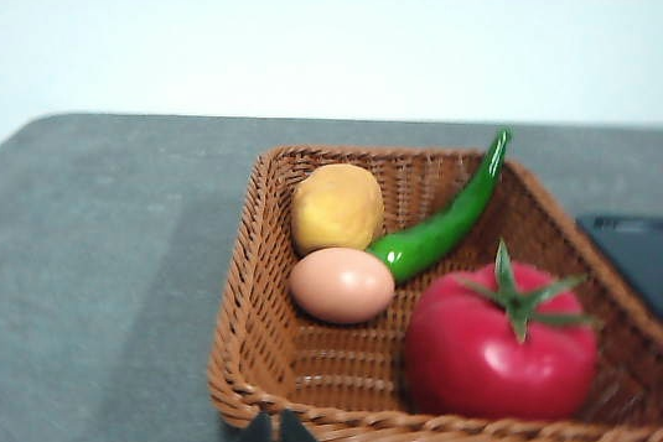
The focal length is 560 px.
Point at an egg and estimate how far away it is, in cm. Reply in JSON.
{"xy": [341, 285], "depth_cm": 30.9}
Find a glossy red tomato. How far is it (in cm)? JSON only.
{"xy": [498, 351], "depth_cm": 22.2}
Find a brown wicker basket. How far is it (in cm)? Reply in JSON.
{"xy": [279, 355], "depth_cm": 28.6}
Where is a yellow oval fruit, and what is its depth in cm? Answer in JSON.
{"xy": [336, 208], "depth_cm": 34.8}
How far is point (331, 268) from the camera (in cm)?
31.3
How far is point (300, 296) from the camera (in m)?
0.32
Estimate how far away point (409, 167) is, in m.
0.43
